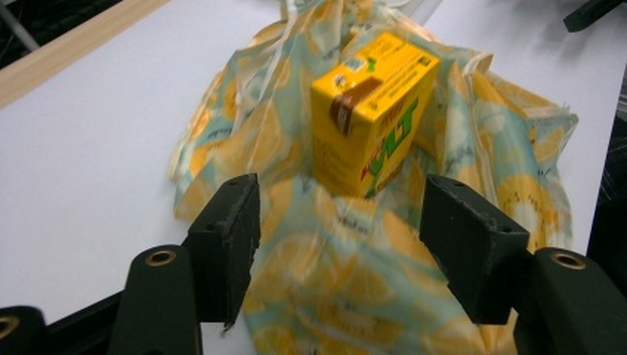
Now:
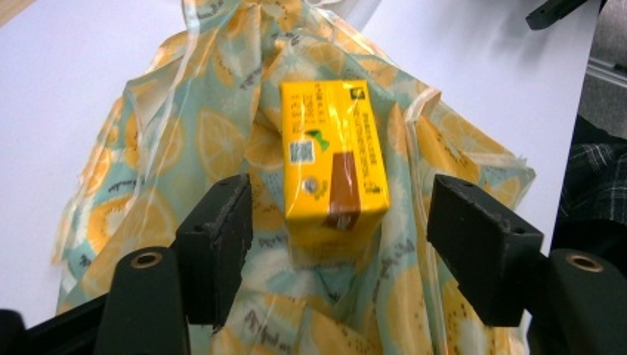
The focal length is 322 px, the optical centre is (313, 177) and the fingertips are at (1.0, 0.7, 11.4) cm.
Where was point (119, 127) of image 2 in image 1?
[218, 93]
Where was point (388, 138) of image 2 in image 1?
[449, 84]
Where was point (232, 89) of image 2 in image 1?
[318, 58]
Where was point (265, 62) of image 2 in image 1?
[342, 44]
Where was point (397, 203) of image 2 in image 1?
[457, 123]
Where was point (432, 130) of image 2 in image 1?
[486, 80]
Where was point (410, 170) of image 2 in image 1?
[467, 106]
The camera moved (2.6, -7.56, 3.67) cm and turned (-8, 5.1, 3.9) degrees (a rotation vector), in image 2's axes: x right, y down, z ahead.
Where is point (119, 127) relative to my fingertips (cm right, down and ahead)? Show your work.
Match in image 1: (218, 93)
Lens distortion: small
Corrected for the turn = (218, 93) rotated by (8, -5.1, -3.9) degrees = (173, 48)
Parallax in y = 48 − 127 = -79 px
Pixels from centre = 48 − 177 = -129 px
Depth = (focal length × move down − pixels from centre × move ahead) / parallax = (322 × (-7.56) − (-129) × 3.67) / (-79) = (-2434.32 − (-473.43)) / (-79) = -1960.89 / (-79) = 24.8 cm
Right of the camera ≈ -15.1 cm
Down from the camera ≈ -3.9 cm
From the fingertips = (right, down, depth) − fingertips = (-15.1, -3.9, 24.8) − (1.0, 0.7, 11.4) = (-16.1, -4.6, 13.4) cm
Between the fingers? no
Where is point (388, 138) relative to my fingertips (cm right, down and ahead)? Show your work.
Match in image 1: (449, 84)
Lens distortion: small
Corrected for the turn = (449, 84) rotated by (8, -5.1, -3.9) degrees = (414, 28)
Parallax in y = 28 − 138 = -110 px
Pixels from centre = 28 − 177 = -149 px
Depth = (focal length × move down − pixels from centre × move ahead) / parallax = (322 × (-7.56) − (-149) × 3.67) / (-110) = (-2434.32 − (-546.83)) / (-110) = -1887.49 / (-110) = 17.2 cm
Right of the camera = (x − centre x) × depth / focal length = (388 − 313) × 17.2 / 322 = 4.0 cm
Down from the camera = (y − centre y) × depth / focal length = (138 − 177) × 17.2 / 322 = -2.1 cm
From the fingertips = (right, down, depth) − fingertips = (4.0, -2.1, 17.2) − (1.0, 0.7, 11.4) = (3.0, -2.8, 5.8) cm
Between the fingers? no
